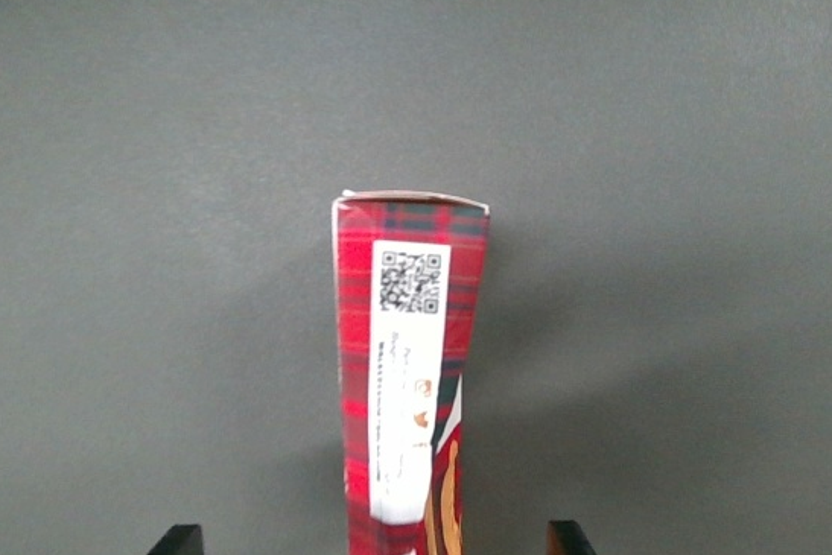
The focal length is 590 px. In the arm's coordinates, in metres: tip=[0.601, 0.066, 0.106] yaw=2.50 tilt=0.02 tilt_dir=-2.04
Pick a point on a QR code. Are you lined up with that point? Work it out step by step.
QR code: pixel (408, 275)
Spot straight below the gripper: (371, 526)
Offset right in the image ~ 0.012 m
Offset up in the image ~ 0.070 m
Image right, in the arm's axes = (cos(yaw), sin(yaw)) = (cos(2.50), sin(2.50)) = (-0.801, 0.598)
Image up, in the arm's axes = (-sin(yaw), cos(yaw)) = (-0.598, -0.801)
Move = offset right * image right + offset up * image up = 0.012 * (-0.801, 0.598) + 0.070 * (-0.598, -0.801) = (-0.051, -0.049) m
Target = tip + move = (0.601, 0.066) + (-0.051, -0.049) = (0.550, 0.017) m
Distance to move = sqrt((-0.051)**2 + (-0.049)**2) = 0.071 m
Lined up (within 0.02 m)? 0.071 >= 0.02, so no
